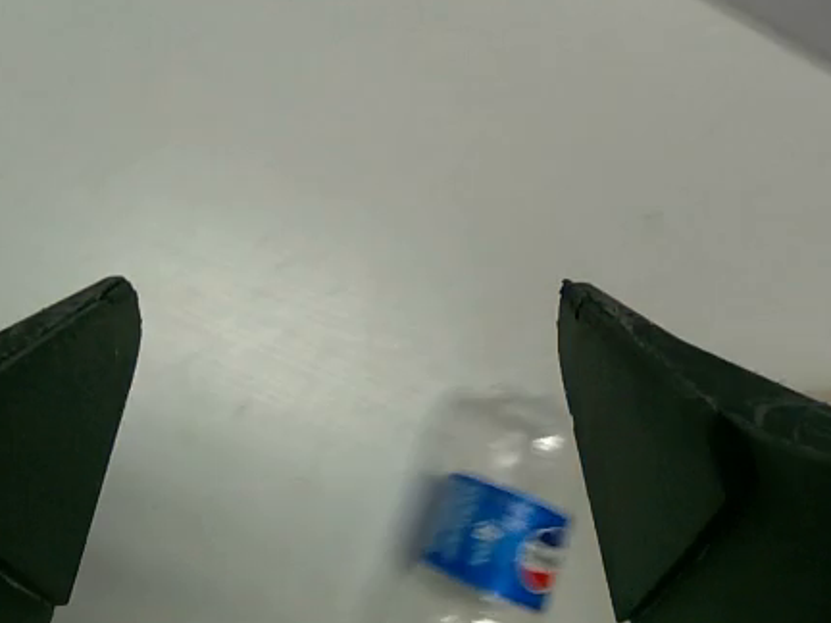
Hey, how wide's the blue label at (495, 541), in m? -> 0.053 m
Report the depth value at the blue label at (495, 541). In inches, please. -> 12.2 in
